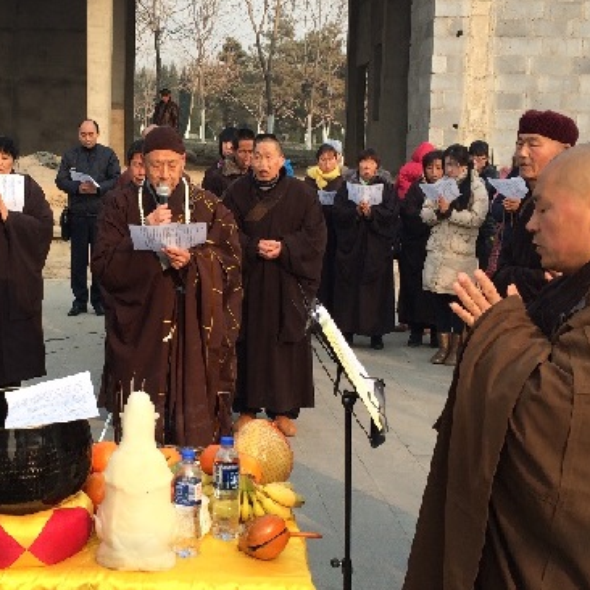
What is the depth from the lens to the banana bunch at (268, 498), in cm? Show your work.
Edges: (240, 501), (304, 501)
Actual span across the line of sight ≈ 20.1 cm
Apparent span = 304 - 240 = 64 px
Focal length ≈ 960 px
Distance from the camera = focal length * actual span / apparent span = 960 * 20.1 / 64 = 301.5 cm
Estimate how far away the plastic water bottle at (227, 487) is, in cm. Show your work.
Edges: (226, 436), (224, 540)
Actual span across the line of sight ≈ 32.0 cm
Apparent span = sqrt((226 - 224)^2 + (540 - 436)^2) = 104 px
Distance from the camera = focal length * actual span / apparent span = 960 * 32.0 / 104 = 295.4 cm
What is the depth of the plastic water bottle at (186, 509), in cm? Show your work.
Edges: (187, 447), (186, 557)
Actual span across the line of sight ≈ 32.3 cm
Apparent span = sqrt((187 - 186)^2 + (557 - 447)^2) = 110 px
Distance from the camera = focal length * actual span / apparent span = 960 * 32.3 / 110 = 281.9 cm
